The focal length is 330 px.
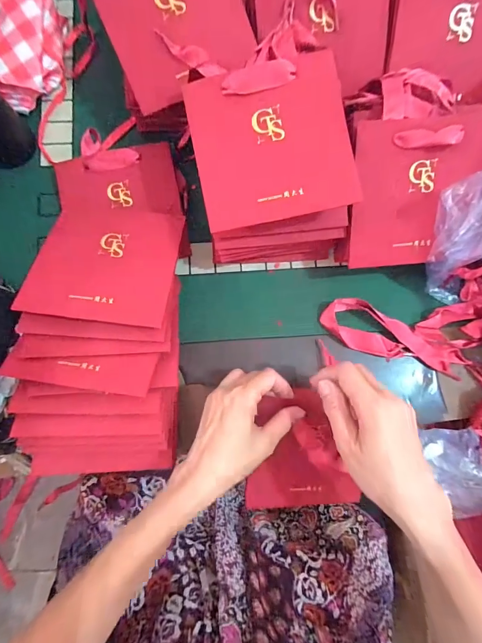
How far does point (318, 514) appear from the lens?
0.435m

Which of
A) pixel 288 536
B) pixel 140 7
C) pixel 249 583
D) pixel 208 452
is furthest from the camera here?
pixel 288 536

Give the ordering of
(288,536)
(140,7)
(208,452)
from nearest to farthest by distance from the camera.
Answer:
(208,452)
(140,7)
(288,536)

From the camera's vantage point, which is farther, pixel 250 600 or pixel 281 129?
pixel 250 600

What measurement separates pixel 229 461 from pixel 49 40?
0.525 m

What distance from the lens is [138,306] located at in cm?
32.6

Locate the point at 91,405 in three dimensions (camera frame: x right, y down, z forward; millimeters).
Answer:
(-148, 83, 328)

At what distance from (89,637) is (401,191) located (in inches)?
19.40

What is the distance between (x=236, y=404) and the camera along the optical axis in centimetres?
29.6

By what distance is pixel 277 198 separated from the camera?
30.5 centimetres

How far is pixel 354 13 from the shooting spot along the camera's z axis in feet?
1.159

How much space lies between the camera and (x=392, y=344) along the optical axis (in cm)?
39.1

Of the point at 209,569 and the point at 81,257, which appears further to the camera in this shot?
the point at 209,569

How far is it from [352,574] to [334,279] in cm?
37.0

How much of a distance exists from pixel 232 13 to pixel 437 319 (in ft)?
1.308

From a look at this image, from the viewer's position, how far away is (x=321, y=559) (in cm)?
41.8

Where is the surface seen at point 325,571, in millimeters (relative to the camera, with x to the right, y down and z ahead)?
(105, 307, 411)

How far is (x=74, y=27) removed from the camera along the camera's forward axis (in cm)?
44.1

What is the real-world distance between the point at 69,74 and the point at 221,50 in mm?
230

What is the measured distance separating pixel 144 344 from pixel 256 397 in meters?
0.118

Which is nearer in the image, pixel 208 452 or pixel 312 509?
pixel 208 452

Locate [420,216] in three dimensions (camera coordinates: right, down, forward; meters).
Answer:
(0.188, -0.110, 0.350)

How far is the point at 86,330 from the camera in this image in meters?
0.320
